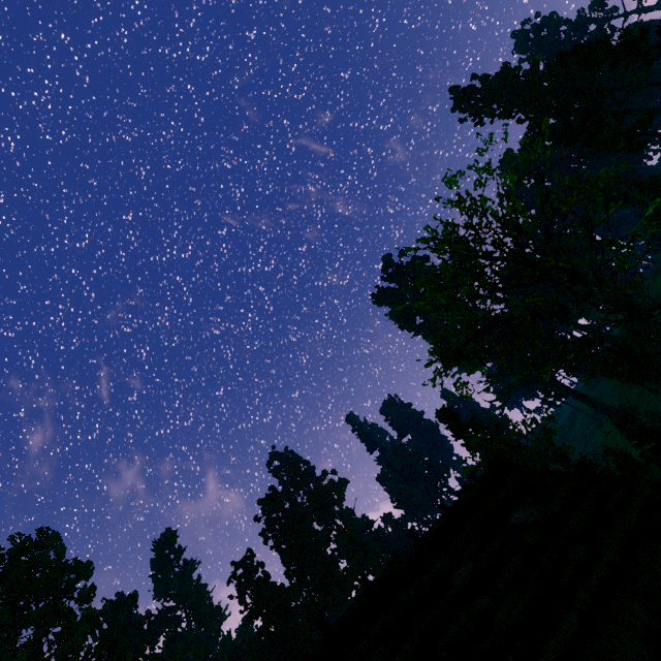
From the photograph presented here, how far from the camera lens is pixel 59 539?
55.1 m

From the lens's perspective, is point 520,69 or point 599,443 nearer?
point 520,69

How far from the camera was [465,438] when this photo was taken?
45594mm

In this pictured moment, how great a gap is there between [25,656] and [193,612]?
5033cm

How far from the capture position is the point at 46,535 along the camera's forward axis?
54312mm

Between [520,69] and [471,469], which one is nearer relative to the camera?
[471,469]

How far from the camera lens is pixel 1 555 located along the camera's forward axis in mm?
48531

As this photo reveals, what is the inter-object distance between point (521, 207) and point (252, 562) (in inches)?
2821

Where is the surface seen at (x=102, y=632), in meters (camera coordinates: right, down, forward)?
(-29.03, 38.50, 42.12)

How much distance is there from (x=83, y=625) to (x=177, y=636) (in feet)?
139

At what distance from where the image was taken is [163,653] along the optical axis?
70188mm

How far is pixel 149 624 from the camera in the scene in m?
76.5

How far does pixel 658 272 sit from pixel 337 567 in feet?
270

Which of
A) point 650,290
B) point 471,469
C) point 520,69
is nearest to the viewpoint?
point 471,469

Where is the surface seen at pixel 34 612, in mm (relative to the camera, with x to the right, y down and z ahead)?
(-37687, 35977, 42094)

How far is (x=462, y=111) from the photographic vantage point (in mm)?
69188

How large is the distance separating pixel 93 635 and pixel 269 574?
1088 inches

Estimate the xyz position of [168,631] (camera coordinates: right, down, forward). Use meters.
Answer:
(-37.32, 69.52, 76.31)

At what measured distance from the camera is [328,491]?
67438mm

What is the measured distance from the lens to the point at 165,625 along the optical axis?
74.4 metres

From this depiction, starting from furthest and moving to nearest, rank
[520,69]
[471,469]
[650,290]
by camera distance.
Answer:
[650,290], [520,69], [471,469]

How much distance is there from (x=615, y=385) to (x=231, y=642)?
324 ft
